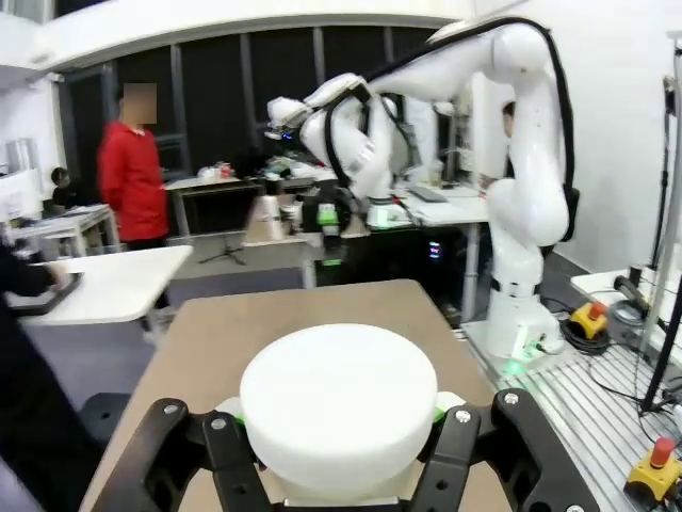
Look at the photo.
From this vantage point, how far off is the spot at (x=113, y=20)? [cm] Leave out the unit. 337.8
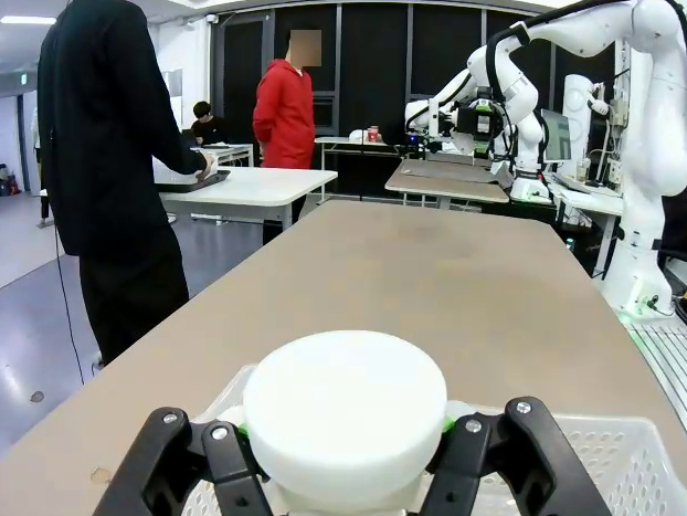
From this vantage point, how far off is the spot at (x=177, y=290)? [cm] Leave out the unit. 114.3
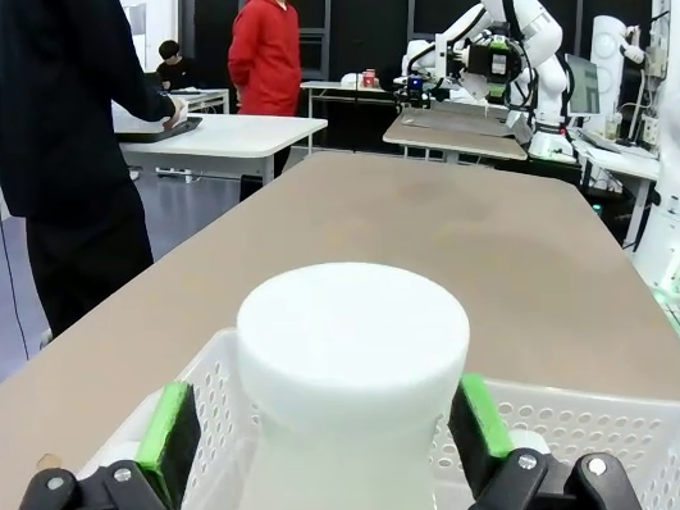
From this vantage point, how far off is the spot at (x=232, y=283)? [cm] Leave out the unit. 46.2
